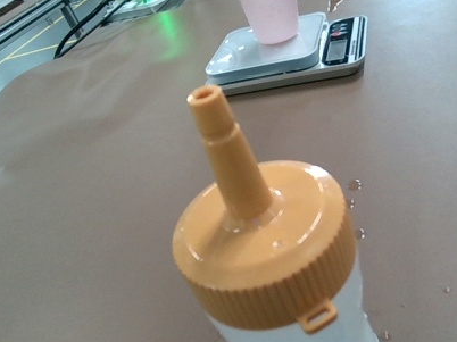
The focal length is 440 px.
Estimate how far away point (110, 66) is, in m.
0.807
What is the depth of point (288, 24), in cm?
53.9
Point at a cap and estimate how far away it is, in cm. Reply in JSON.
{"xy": [264, 245], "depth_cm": 11.4}
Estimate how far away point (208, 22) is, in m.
0.848
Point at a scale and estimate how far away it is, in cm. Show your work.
Pixel: (327, 50)
Endpoints: (206, 65), (365, 38)
Span in pixels = sqrt((365 - 206)^2 + (65 - 38)^2) = 161 px
Real span ≈ 20.2 cm
Distance = focal length * real span / span in pixels = 440 * 20.2 / 161 = 55.2 cm
